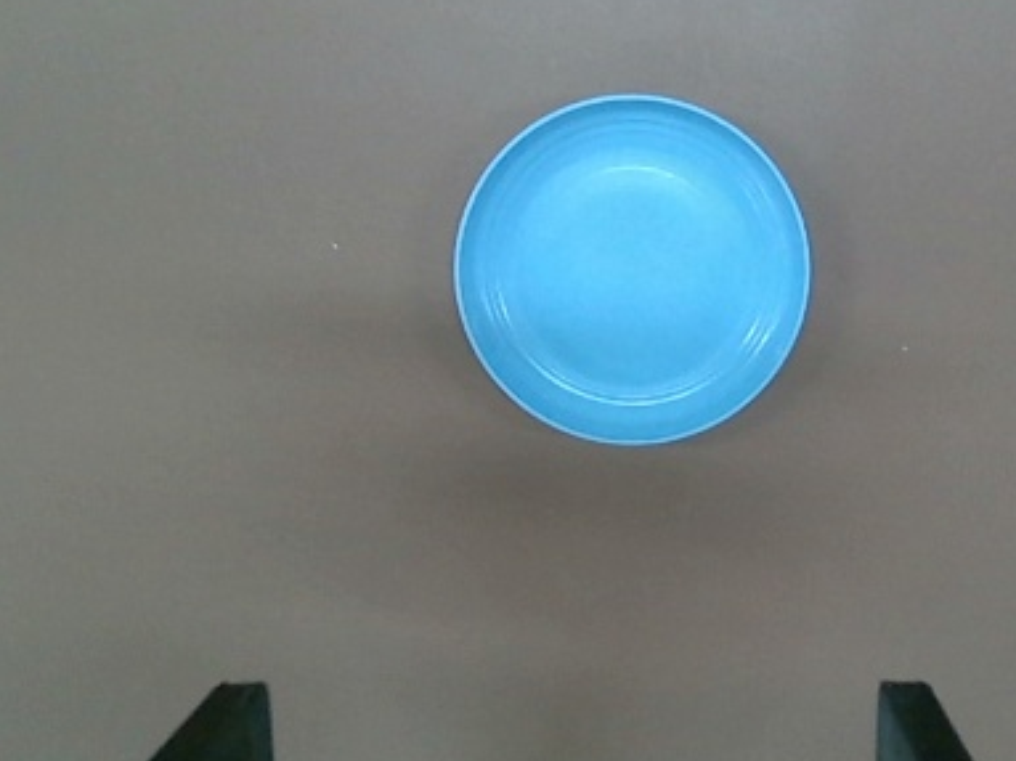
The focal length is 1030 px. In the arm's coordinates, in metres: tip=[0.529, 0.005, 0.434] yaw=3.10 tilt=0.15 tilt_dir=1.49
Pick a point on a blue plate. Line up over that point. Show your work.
Blue plate: at (630, 237)
Spot straight below the gripper: (628, 247)
Offset right in the picture ~ 0.002 m
Offset up in the picture ~ 0.006 m
Picture right, in the arm's axes = (cos(yaw), sin(yaw)) = (cos(3.10), sin(3.10)) = (-0.999, 0.042)
Picture up, in the arm's axes = (-sin(yaw), cos(yaw)) = (-0.042, -0.999)
Move = offset right * picture right + offset up * picture up = 0.002 * (-0.999, 0.042) + 0.006 * (-0.042, -0.999) = (-0.002, -0.006) m
Target = tip + move = (0.529, 0.005) + (-0.002, -0.006) = (0.527, -0.001) m
Length of the move = sqrt((-0.002)**2 + (-0.006)**2) = 0.006 m
Lined up already (within 0.02 m)? 0.006 < 0.02, so yes
